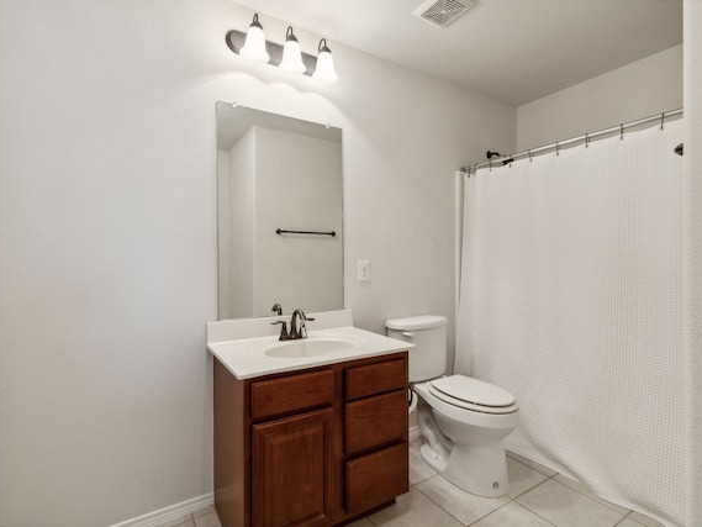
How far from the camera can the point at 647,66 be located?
225 centimetres

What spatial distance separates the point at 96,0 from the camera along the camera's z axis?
141cm

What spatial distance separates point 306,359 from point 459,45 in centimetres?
197

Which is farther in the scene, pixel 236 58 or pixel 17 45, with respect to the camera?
pixel 236 58

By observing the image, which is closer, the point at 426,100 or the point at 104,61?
the point at 104,61

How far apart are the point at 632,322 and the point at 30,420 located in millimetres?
2643

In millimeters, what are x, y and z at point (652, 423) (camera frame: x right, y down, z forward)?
(1403, 750, 1693)

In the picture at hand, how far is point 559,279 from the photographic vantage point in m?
2.06

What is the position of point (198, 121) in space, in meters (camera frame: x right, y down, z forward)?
(-0.71, -0.66, 1.62)

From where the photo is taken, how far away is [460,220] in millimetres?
2580

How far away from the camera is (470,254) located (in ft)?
8.29

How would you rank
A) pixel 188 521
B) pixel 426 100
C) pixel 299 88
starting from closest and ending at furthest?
pixel 188 521 < pixel 299 88 < pixel 426 100

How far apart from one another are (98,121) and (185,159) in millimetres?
346

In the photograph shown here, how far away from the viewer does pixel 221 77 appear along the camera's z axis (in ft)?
5.47

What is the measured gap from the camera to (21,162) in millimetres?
1283

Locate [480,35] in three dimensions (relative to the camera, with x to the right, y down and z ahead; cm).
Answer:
(72, -128, 200)

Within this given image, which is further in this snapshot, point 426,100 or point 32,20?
point 426,100

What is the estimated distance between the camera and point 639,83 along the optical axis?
2.28 metres

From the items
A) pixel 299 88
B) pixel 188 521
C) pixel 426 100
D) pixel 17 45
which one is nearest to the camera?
pixel 17 45

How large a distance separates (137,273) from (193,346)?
0.40 metres

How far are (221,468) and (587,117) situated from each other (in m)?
3.10

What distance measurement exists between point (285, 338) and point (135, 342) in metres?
0.65

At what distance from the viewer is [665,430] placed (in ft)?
5.40
